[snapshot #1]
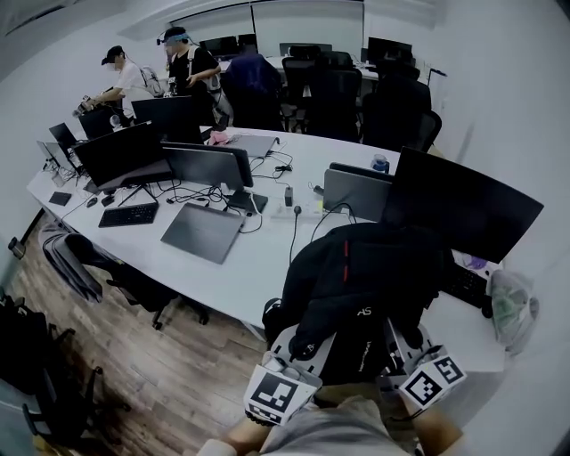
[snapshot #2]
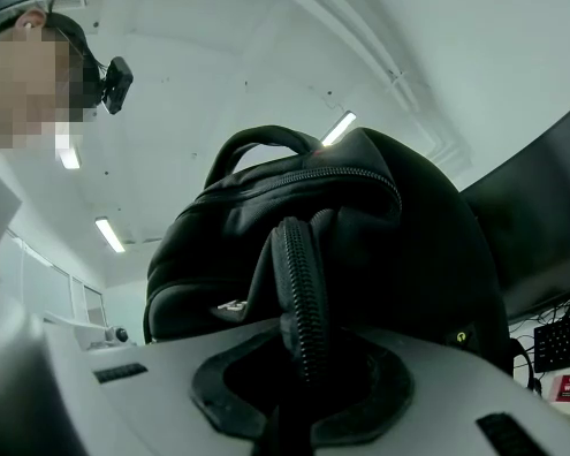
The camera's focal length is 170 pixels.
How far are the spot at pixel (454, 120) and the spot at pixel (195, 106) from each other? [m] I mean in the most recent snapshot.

Roughly 3.50 m.

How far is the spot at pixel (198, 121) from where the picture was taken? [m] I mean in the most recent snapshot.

2.00 m.

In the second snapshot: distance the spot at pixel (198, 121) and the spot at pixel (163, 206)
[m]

Somewhere around 1.94 m.

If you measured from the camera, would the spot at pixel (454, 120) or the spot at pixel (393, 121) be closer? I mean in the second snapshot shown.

It's the spot at pixel (454, 120).

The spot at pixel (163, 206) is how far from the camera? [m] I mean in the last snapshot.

It's about 3.15 m away.

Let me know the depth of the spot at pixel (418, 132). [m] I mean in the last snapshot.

Somewhere near 2.10 m.

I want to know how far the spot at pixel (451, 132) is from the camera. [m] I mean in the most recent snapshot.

1.83 m, roughly.

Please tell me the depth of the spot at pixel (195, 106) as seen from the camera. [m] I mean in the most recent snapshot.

About 1.80 m from the camera.

